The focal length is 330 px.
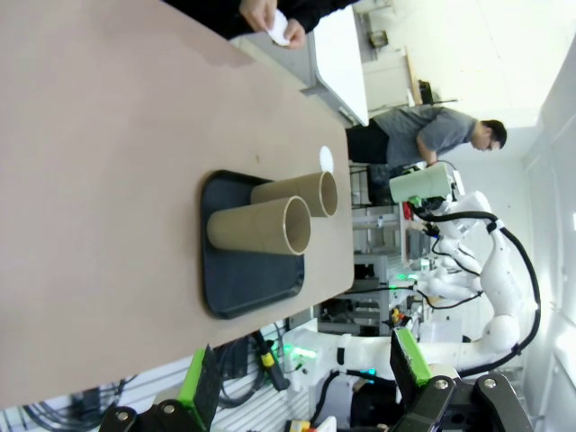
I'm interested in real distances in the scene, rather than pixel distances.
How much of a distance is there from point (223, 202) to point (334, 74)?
0.755m

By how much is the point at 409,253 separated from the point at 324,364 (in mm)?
1601

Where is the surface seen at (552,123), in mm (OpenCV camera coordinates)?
(2715, -997, 2450)

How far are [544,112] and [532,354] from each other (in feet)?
10.279

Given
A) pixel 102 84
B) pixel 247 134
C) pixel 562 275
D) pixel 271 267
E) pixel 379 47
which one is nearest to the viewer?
pixel 102 84

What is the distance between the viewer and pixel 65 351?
305 millimetres

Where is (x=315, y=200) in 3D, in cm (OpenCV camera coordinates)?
(5.0, -3.7, 57.9)

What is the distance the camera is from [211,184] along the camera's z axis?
1.771 feet

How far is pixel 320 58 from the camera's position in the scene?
38.57 inches

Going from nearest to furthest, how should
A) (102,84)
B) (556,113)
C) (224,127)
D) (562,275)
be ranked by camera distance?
1. (102,84)
2. (224,127)
3. (556,113)
4. (562,275)

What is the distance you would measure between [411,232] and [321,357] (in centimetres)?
166.5

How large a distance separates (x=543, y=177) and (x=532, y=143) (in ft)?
1.520

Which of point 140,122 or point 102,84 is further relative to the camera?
point 140,122

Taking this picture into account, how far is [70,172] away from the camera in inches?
12.83

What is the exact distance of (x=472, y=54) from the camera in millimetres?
3577

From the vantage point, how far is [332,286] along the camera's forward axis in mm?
1002

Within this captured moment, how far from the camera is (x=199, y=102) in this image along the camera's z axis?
51.7 cm

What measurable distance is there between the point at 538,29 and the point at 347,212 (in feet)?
15.131

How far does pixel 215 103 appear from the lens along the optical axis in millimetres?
553

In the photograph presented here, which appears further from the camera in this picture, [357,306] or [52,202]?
[357,306]

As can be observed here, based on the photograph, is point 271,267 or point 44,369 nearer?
point 44,369

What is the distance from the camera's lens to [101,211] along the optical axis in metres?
0.365

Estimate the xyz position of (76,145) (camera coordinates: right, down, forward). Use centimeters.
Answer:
(-25.5, -9.1, 33.2)
